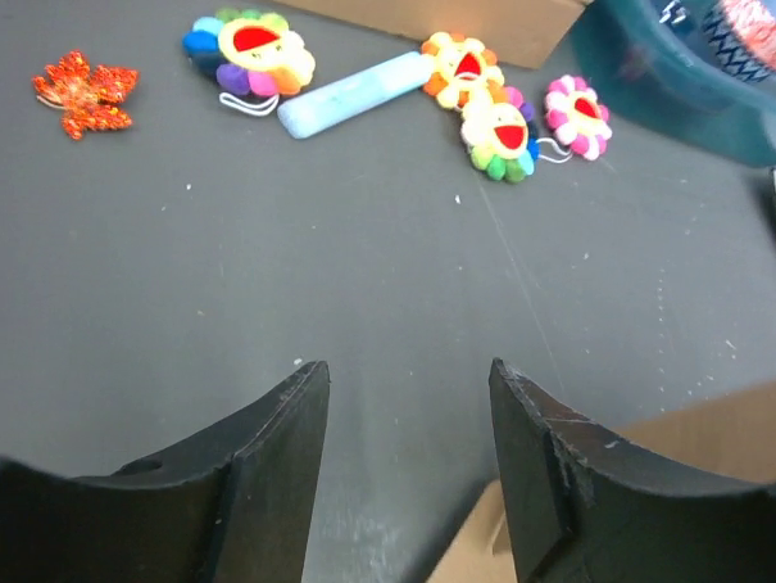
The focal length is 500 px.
left shift needed to align gripper with the cardboard at pixel (521, 31)?
Answer:
nope
In this picture, the blue marker at pixel (339, 102) is left of the gripper or right?
Answer:
left
How far does the hand have to reach forward to get level with the blue marker at pixel (339, 102)? A rough figure will do.
Answer:
21 cm
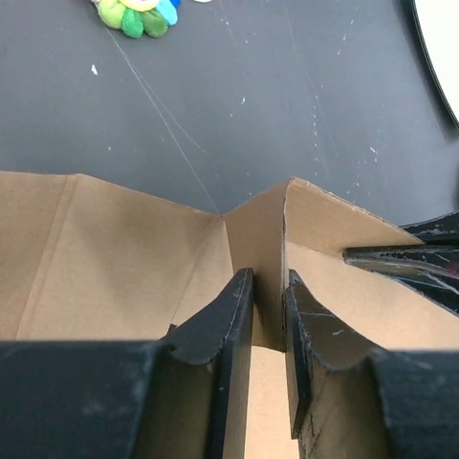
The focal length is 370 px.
left shift needed to align gripper with the cardboard at pixel (74, 257)?
Answer:
yep
How far does the hand have to reach forward to get level with the cardboard at pixel (74, 257)? A rough figure will do.
Answer:
4 cm
